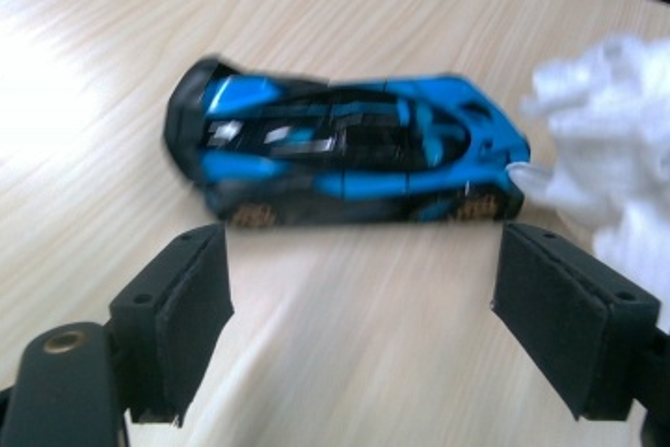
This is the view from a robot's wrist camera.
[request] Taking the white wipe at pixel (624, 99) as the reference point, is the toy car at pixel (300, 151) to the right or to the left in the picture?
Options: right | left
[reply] left
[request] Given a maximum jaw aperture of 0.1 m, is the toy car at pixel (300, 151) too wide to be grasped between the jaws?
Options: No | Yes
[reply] No
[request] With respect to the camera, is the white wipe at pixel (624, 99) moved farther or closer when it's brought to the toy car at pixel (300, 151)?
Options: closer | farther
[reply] farther
